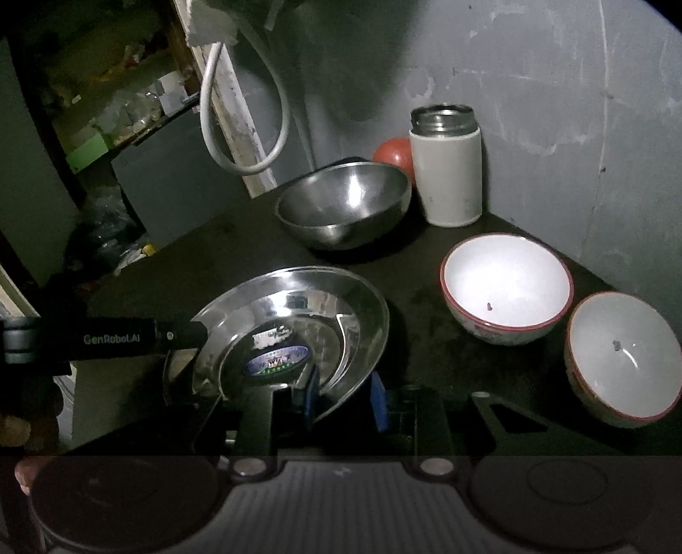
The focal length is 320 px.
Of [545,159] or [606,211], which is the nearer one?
[606,211]

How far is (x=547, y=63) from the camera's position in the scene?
0.500ft

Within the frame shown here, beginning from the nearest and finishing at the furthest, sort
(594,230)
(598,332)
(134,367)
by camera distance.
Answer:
(598,332)
(594,230)
(134,367)

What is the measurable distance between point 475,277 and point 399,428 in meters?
0.142

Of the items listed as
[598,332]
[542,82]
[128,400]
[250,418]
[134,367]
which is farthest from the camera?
[134,367]

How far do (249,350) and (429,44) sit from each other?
1.024 feet

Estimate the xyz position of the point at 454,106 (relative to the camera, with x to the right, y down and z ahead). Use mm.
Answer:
(100, -154, 244)

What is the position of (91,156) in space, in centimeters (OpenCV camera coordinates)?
(-131.9, -66.7, 121.7)

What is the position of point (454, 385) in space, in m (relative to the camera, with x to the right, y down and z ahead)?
(0.068, 0.064, 0.173)

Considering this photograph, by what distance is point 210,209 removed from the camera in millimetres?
997

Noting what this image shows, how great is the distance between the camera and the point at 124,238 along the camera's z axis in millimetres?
1295

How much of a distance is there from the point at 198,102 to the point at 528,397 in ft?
3.358

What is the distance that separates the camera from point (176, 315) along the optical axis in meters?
0.288

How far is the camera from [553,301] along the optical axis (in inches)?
6.36

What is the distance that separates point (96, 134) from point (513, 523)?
200.5 cm

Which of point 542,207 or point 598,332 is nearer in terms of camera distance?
point 598,332

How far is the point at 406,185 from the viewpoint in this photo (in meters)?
0.267

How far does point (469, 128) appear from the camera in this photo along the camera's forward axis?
232 mm

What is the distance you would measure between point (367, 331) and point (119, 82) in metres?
1.910

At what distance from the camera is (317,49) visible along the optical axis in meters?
0.401

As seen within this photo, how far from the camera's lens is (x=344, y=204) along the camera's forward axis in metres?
0.317

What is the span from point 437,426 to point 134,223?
166.4cm

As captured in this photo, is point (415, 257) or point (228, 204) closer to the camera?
point (415, 257)
